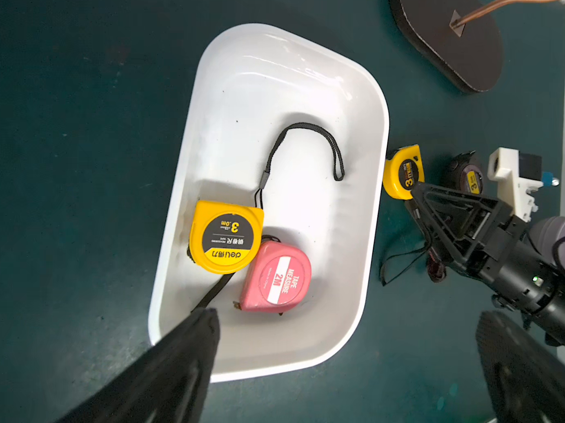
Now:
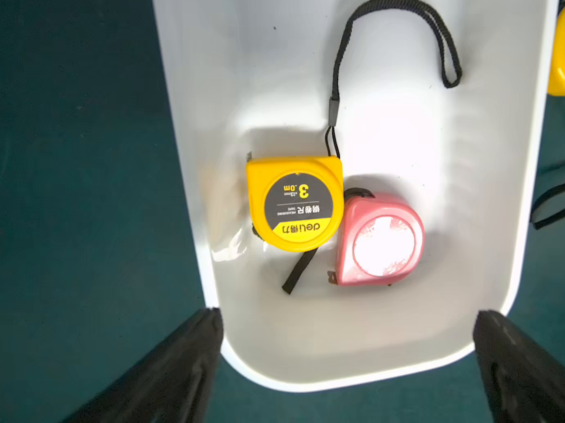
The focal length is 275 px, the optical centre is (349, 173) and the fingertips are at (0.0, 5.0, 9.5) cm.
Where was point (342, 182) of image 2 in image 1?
[262, 227]
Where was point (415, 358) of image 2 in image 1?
[292, 360]
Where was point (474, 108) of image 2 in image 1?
[350, 195]
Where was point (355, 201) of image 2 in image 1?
[267, 242]
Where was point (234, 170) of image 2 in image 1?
[184, 204]
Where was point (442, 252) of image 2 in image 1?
[321, 293]
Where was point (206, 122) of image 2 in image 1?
[184, 166]
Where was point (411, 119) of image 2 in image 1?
[312, 195]
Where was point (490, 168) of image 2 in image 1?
[355, 234]
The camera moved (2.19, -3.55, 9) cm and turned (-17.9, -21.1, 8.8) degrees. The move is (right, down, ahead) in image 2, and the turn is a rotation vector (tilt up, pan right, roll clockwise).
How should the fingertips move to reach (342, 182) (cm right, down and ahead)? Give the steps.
Same point in image 1: (262, 227)
Lens distortion: small, but non-square pixels can throw off triangulation
Depth ~ 16.4 cm
Right of the camera = (x - centre x) * depth / focal length = (342 - 349) * 16.4 / 275 = -0.4 cm
Down from the camera = (y - centre y) * depth / focal length = (182 - 173) * 16.4 / 275 = 0.5 cm
From the fingertips = (right, down, depth) - fingertips = (-0.4, 0.5, 16.4) - (0.0, 5.0, 9.5) = (-0.4, -4.5, 6.9) cm
Between the fingers? no
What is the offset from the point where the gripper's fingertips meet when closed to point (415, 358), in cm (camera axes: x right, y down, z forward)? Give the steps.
Same point in image 1: (292, 360)
Lens distortion: small
Without the rotation = (292, 360) rotated by (17.9, 21.1, -8.8) degrees = (415, 252)
Disparity in y = 252 - 358 = -106 px
Pixels from centre = 252 - 173 = 79 px
Depth = (focal length * move down - pixels from centre * move ahead) / disparity = (275 * (-3.55) - 79 * 9) / (-106) = (-976.25 - 711) / (-106) = -1687.25 / (-106) = 15.9 cm
Right of the camera ~ 3.9 cm
Down from the camera ~ 10.1 cm
From the fingertips = (right, down, depth) - fingertips = (3.9, 10.1, 15.9) - (0.0, 5.0, 9.5) = (3.9, 5.1, 6.4) cm
Between the fingers? no
